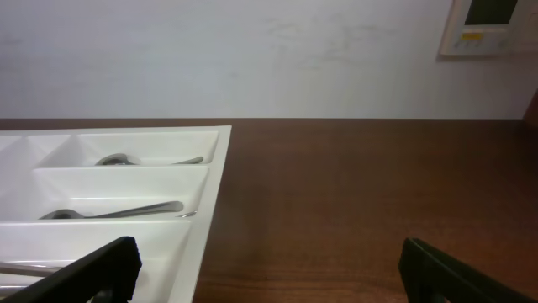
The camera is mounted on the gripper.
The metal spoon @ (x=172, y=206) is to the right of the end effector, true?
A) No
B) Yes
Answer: A)
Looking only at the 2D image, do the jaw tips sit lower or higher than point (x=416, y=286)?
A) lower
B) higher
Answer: B)
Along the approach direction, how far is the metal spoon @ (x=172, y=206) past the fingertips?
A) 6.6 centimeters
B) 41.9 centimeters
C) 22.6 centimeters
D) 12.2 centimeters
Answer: C)
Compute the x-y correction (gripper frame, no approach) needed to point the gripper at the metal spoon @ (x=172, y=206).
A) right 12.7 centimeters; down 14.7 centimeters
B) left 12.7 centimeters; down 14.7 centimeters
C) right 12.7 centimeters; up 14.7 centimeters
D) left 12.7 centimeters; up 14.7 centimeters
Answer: B)
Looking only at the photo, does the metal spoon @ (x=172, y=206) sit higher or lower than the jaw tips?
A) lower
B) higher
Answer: B)
